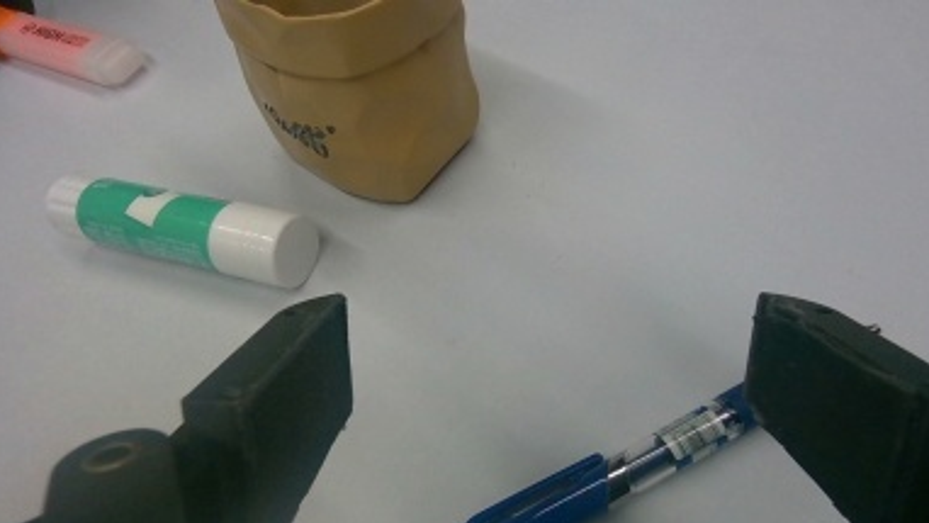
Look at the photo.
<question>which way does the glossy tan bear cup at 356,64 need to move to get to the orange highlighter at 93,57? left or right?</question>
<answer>left</answer>
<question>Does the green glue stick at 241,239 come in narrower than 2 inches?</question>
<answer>yes</answer>
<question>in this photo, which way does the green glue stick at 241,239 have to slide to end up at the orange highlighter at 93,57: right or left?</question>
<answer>left</answer>
